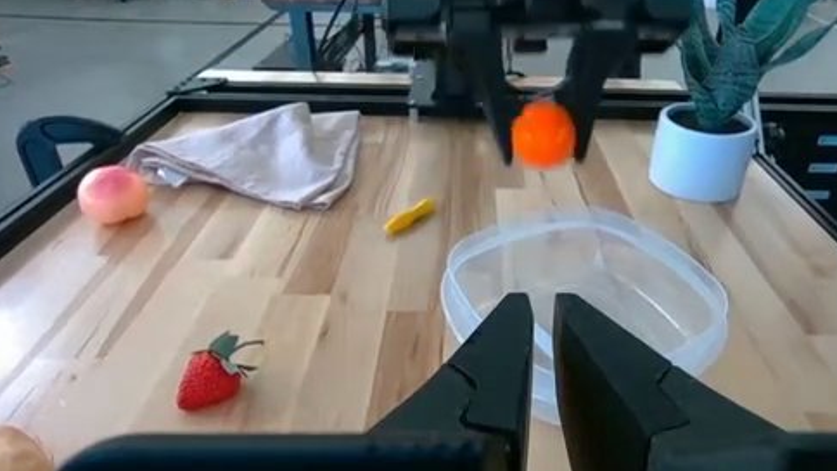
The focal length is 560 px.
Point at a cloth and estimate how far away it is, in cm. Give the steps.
Location: (279, 156)
Edge pixels: (168, 138), (353, 164)
Apparent size = √((353 - 168)² + (164 - 138)²) = 187 px
Physical size ≈ 19.4 cm
Distance = focal length · physical size / apparent size = 560 · 19.4 / 187 = 58.1 cm
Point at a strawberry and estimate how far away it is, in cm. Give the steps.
Location: (213, 376)
Edge pixels: (207, 406), (231, 334)
Apparent size = √((231 - 207)² + (406 - 334)²) = 76 px
Physical size ≈ 4.3 cm
Distance = focal length · physical size / apparent size = 560 · 4.3 / 76 = 31.7 cm
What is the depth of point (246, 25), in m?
4.456
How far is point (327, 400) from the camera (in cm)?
33.7
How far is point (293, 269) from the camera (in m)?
0.446
